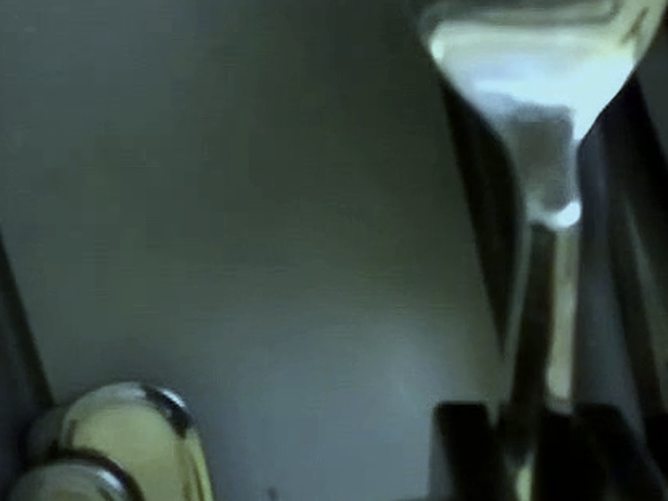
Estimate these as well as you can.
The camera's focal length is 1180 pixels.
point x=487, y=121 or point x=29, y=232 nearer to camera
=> Point x=487, y=121
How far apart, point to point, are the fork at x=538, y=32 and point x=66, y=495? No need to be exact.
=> Roughly 0.11 m
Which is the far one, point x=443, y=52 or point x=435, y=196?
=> Point x=435, y=196
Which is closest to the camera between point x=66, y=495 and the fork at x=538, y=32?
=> The fork at x=538, y=32
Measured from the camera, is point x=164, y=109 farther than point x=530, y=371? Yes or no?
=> Yes
